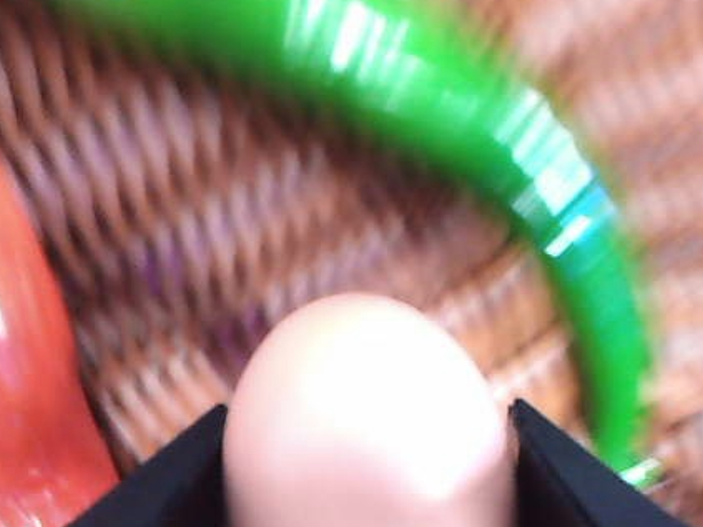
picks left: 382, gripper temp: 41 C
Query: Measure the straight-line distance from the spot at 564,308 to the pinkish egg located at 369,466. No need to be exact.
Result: 7 cm
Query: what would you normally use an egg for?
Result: eating or cooking
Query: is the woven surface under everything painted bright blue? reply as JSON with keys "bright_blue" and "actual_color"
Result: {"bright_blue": false, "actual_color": "brown"}
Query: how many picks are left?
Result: 382 picks
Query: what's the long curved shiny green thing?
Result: a green pepper
